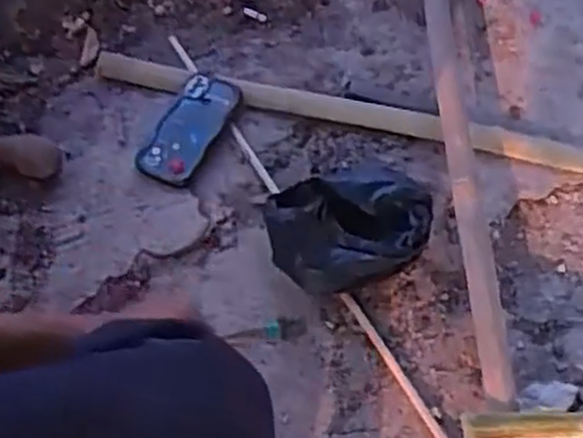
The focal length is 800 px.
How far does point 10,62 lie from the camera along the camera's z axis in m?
1.172

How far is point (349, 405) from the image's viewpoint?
910 millimetres

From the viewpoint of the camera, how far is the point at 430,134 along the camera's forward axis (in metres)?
1.095

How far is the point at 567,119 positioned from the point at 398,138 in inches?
9.39

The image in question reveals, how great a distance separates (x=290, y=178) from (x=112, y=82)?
299mm

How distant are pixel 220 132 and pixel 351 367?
0.374 meters

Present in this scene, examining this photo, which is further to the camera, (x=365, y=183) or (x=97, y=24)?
(x=97, y=24)

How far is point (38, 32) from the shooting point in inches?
47.01

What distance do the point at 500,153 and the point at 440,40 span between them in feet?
0.704

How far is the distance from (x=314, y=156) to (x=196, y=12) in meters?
0.329

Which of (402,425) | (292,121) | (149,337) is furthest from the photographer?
(292,121)

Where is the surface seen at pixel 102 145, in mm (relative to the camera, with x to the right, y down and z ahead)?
(-258, -100, 1096)

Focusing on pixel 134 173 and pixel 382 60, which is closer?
pixel 134 173

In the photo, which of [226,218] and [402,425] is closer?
[402,425]

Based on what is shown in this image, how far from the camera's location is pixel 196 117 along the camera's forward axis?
109.5 cm

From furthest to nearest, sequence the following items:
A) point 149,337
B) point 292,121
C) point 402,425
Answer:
point 292,121 → point 402,425 → point 149,337

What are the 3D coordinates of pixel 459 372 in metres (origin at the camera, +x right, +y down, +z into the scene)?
(0.197, 0.180, 0.932)

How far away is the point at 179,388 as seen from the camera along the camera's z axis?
46.9 cm

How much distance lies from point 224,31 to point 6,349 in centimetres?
73.7

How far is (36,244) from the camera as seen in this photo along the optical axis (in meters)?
1.018

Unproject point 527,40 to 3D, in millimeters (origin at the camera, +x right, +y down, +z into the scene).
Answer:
(359, -271, 1204)

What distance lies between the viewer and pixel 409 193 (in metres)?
1.010

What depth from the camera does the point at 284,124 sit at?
3.670ft
